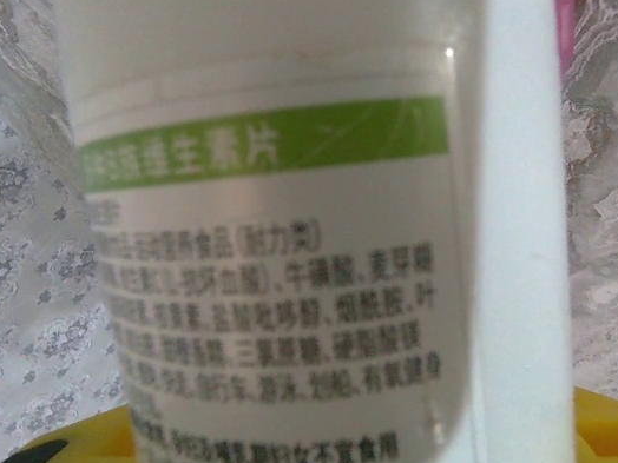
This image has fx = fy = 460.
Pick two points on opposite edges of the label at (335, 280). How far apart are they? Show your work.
True span ≈ 3.8 cm
Edges: (107, 296), (460, 272)
Span in pixels = sqrt((460 - 107)^2 + (296 - 272)^2) = 354 px
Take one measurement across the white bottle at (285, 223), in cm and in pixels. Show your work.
True span ≈ 5.3 cm
Edges: (96, 231), (564, 212)
Span in pixels = sqrt((564 - 96)^2 + (231 - 212)^2) = 468 px
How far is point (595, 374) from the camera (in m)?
0.208
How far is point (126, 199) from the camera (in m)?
0.046
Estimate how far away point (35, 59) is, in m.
0.257
